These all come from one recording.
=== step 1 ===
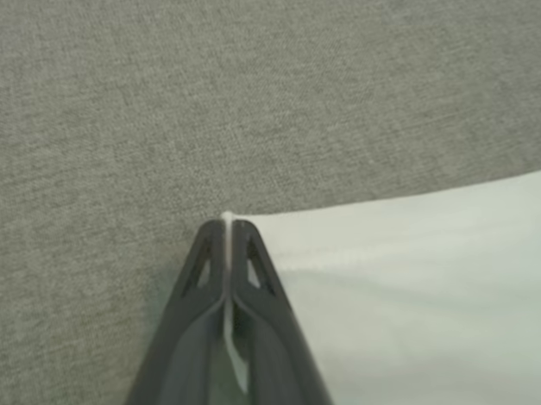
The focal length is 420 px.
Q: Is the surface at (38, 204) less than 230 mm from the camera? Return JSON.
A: {"value": true}
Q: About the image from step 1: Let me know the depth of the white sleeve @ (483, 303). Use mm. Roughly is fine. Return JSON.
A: {"value_mm": 121}
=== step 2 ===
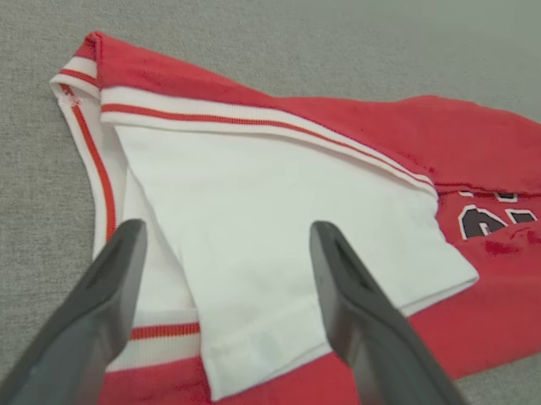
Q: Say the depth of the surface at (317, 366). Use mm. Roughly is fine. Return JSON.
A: {"value_mm": 163}
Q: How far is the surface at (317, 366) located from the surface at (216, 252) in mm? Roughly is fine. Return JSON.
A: {"value_mm": 58}
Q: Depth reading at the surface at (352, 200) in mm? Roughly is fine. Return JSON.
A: {"value_mm": 214}
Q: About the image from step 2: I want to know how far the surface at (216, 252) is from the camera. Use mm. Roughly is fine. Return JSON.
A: {"value_mm": 163}
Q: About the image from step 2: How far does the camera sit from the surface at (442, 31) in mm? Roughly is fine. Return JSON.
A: {"value_mm": 514}
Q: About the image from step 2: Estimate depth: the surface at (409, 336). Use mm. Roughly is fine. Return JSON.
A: {"value_mm": 77}
